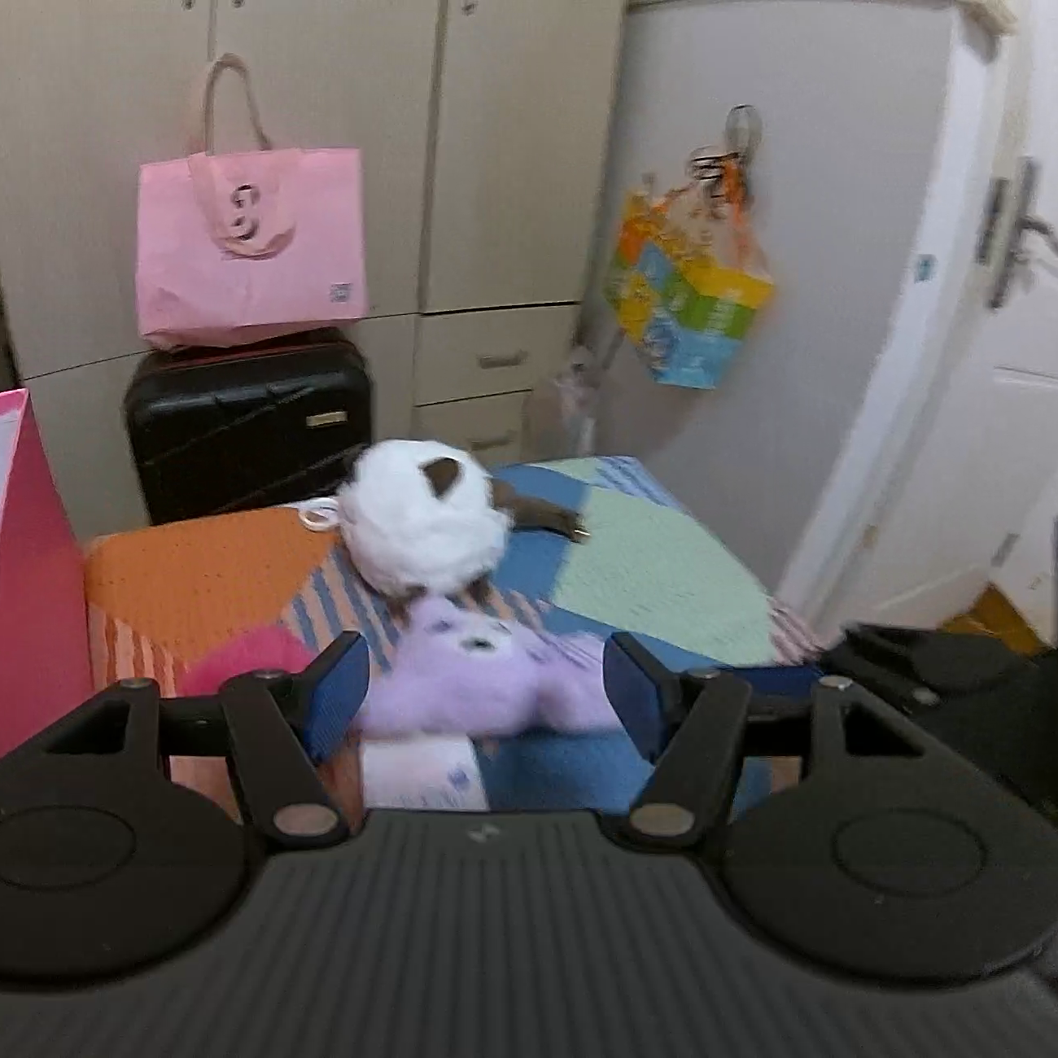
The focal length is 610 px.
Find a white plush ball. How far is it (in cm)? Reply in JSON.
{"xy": [429, 518], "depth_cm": 26.5}
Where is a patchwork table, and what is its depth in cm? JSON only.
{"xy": [653, 562], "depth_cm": 34.3}
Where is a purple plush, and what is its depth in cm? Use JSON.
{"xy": [474, 676], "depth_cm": 20.9}
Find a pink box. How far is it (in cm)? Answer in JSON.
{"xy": [26, 570], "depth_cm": 17.0}
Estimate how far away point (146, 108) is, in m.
0.62
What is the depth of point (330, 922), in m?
0.04
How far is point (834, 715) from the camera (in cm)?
7.8
